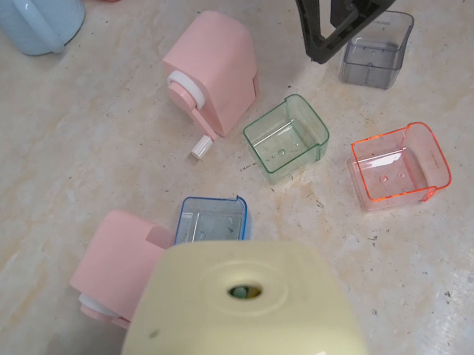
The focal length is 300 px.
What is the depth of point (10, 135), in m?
0.337
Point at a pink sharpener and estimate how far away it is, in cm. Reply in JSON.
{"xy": [210, 61], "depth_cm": 23.1}
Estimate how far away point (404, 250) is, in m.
0.232
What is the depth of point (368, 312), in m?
0.220
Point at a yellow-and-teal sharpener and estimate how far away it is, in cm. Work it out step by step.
Pixel: (267, 354)
Endpoints: (124, 343), (365, 343)
Apparent size = 365 - 124 = 241 px
Real size ≈ 4.8 cm
Depth = focal length · real size / apparent size = 300 · 4.8 / 241 = 6.0 cm
